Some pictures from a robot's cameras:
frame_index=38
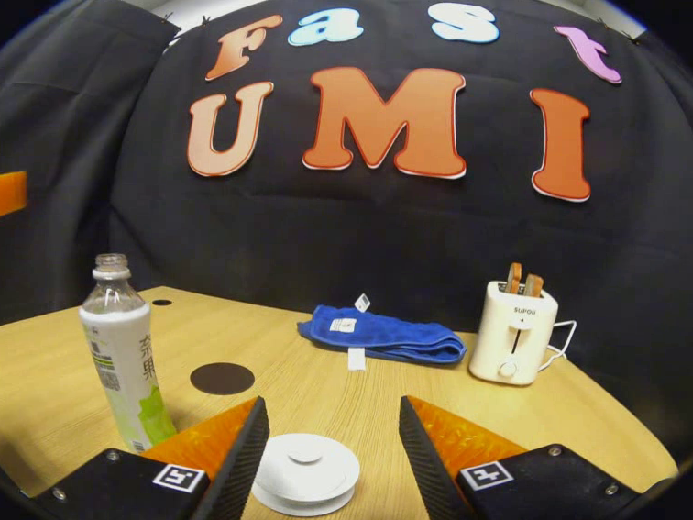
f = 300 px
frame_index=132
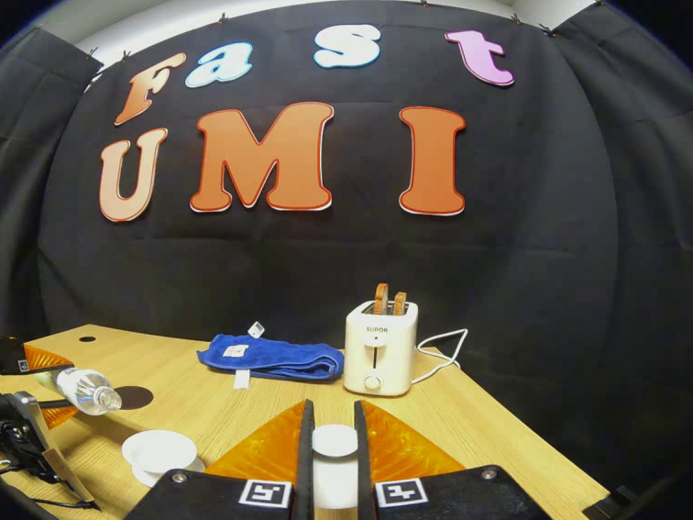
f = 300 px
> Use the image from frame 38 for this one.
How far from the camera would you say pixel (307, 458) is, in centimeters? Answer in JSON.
{"answer_cm": 15}
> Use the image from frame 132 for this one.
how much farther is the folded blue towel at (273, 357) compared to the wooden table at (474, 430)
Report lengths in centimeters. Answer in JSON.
{"answer_cm": 27}
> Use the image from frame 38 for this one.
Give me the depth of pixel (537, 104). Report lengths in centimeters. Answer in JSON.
{"answer_cm": 46}
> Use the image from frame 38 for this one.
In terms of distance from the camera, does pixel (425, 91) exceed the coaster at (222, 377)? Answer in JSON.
{"answer": true}
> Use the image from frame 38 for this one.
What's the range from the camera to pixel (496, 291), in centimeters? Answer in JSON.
{"answer_cm": 45}
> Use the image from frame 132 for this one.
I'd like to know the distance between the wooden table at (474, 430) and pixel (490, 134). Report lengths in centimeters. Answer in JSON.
{"answer_cm": 68}
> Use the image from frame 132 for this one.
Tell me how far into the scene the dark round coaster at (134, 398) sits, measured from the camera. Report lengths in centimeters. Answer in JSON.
{"answer_cm": 36}
